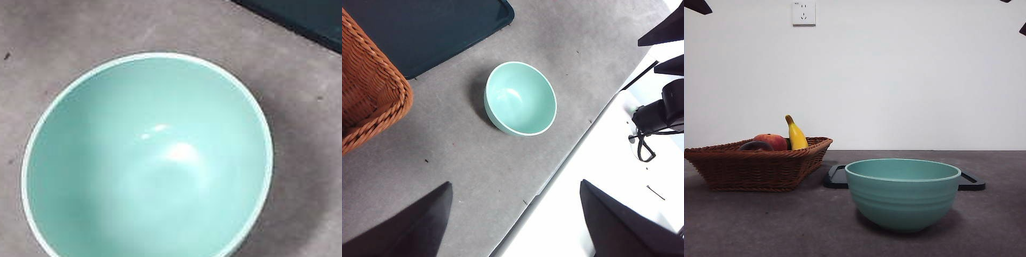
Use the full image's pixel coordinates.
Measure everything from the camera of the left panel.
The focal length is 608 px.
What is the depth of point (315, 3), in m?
0.345
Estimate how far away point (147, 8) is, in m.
0.383
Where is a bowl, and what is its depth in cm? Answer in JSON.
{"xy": [147, 169], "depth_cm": 33.7}
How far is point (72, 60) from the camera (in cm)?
38.7
